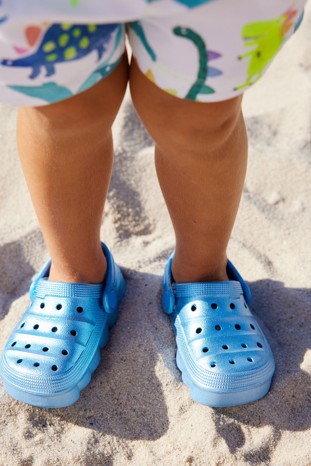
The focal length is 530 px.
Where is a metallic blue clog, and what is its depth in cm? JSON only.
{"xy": [218, 340], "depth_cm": 42.4}
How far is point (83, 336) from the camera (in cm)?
43.1
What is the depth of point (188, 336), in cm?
43.6
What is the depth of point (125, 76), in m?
0.371
